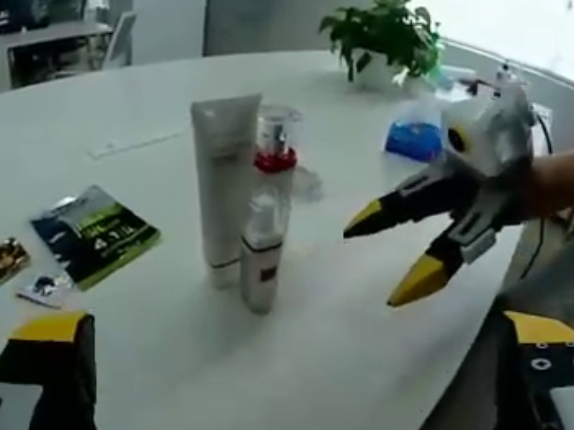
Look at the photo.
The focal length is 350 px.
Point column 43, row 188 sits 416 mm from the camera.
The potted plant at column 385, row 40 is at a depth of 920 mm.
In the comparison between the small white sachet at column 43, row 288 and the dark green packet at column 100, row 234, the closer to the camera is the small white sachet.
The picture puts the small white pump bottle at column 262, row 255 at a depth of 273 mm.
In camera coordinates, the tall white tube at column 224, row 183 has a depth of 268 mm.
